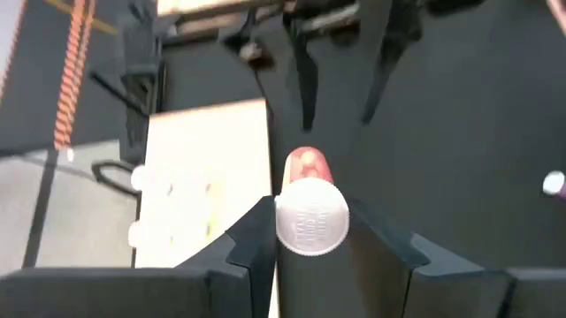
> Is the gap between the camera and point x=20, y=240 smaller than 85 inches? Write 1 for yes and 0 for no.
1
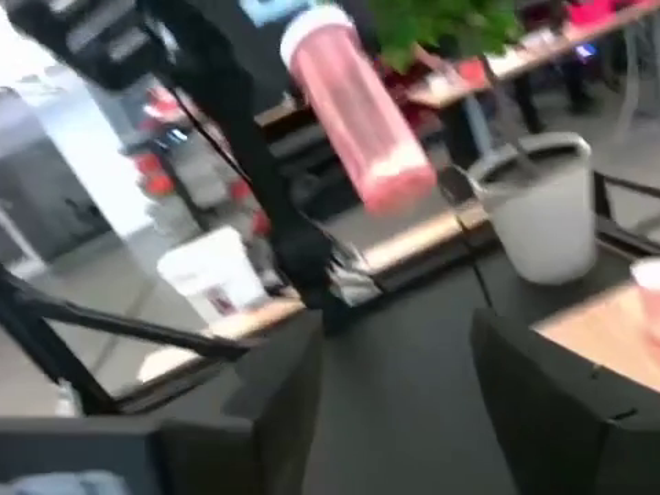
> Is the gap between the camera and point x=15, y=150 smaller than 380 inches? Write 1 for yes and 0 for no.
1
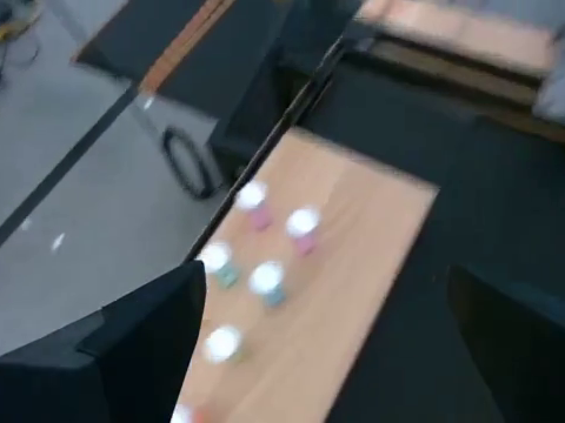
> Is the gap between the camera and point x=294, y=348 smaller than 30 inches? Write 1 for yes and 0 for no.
1
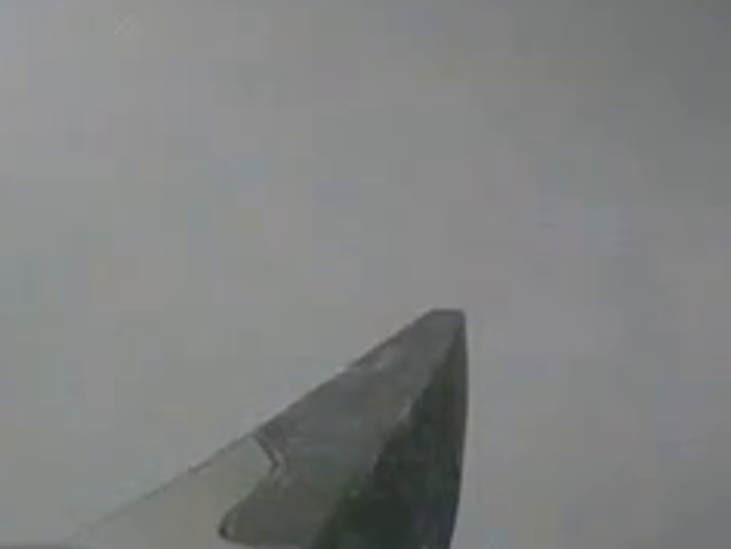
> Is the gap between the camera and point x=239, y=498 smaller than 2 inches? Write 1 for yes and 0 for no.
0
